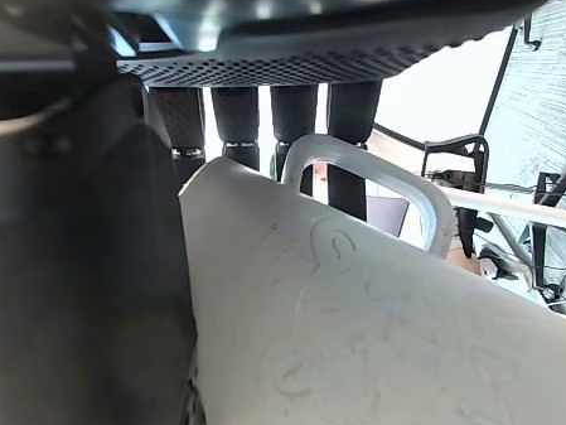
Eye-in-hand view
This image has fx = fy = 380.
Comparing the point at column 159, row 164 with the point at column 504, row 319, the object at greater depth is the point at column 504, row 319.
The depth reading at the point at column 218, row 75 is 3.1 in.
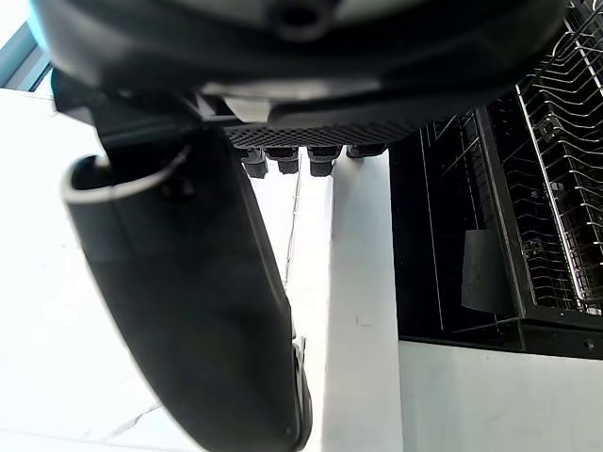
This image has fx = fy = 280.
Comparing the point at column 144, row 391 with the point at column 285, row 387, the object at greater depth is the point at column 144, row 391.
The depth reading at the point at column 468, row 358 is 6.9 in.
